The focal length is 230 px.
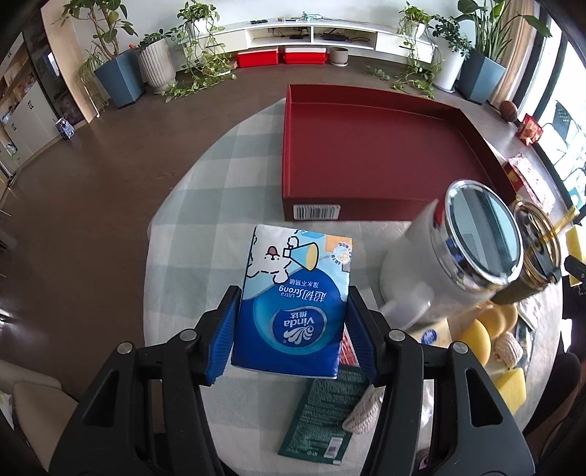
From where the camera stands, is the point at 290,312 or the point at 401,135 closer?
the point at 290,312

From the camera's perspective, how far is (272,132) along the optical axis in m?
0.319

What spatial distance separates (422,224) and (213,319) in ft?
0.437

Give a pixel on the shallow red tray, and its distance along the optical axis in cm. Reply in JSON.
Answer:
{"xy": [366, 154], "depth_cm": 28.9}

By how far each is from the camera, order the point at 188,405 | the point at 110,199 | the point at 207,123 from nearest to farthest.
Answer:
1. the point at 188,405
2. the point at 110,199
3. the point at 207,123

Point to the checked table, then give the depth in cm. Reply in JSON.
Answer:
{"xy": [205, 204], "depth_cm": 25.9}

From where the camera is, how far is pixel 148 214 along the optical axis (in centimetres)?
84.2

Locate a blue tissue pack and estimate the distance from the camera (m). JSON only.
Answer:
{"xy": [297, 300], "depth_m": 0.100}

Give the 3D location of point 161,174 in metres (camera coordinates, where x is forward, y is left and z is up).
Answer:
(0.946, 0.634, 0.289)

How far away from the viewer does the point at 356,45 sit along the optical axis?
1226 mm

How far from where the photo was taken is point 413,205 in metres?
0.210

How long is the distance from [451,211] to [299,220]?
0.154 metres

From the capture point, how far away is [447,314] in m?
0.128

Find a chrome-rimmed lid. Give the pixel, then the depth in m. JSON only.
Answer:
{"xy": [458, 256], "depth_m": 0.096}

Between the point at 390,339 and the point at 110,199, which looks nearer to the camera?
the point at 390,339

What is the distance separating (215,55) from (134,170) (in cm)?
101.1

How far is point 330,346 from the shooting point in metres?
0.094

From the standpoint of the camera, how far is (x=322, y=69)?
1420mm

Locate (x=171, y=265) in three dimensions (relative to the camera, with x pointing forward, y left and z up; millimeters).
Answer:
(222, 132, -35)

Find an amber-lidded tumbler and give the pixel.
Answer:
[534,256]

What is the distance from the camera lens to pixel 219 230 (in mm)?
241

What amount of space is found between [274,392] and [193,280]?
0.136 meters
